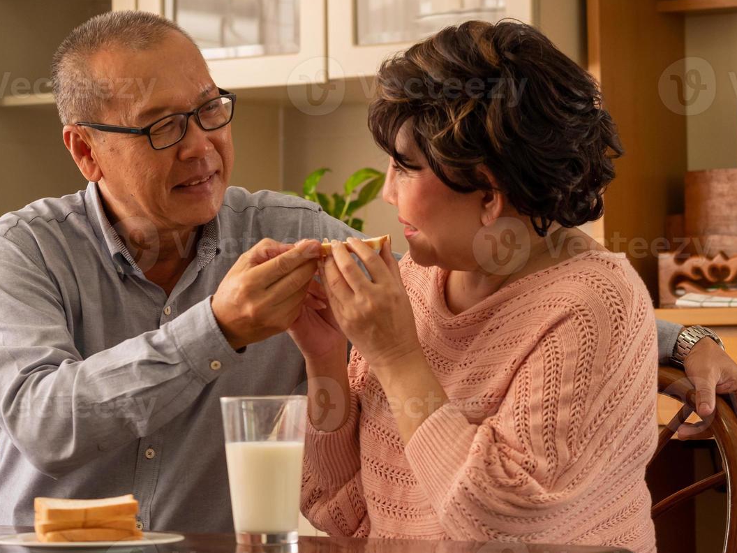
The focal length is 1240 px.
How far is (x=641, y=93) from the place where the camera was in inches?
109

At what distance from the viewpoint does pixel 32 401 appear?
1.41 meters

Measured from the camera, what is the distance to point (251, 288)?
4.34 ft

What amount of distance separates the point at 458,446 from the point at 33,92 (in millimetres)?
2352

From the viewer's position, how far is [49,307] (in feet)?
5.27

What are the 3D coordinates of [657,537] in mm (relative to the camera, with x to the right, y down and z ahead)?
(643, 581, 2770)

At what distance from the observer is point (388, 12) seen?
2.73 meters

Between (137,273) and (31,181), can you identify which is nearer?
(137,273)

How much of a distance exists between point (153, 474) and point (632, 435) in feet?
2.17

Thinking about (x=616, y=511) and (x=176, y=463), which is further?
(x=176, y=463)

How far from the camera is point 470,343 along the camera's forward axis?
139 cm

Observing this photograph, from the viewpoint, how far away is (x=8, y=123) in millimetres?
3219

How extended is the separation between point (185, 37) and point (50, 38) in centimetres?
171

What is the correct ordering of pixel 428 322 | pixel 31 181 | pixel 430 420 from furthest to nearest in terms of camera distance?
pixel 31 181
pixel 428 322
pixel 430 420

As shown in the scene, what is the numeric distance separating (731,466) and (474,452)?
39 centimetres

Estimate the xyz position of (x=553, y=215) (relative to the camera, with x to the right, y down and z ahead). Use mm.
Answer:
(206, -68, 1381)

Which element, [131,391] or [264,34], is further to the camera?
[264,34]

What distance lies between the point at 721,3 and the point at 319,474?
1.79 metres

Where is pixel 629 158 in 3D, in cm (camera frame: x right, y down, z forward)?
(57, -26, 271)

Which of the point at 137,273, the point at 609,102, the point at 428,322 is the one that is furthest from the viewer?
the point at 609,102

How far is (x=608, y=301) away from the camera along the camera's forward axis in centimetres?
126

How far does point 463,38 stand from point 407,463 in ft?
1.55

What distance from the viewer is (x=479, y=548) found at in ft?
3.46
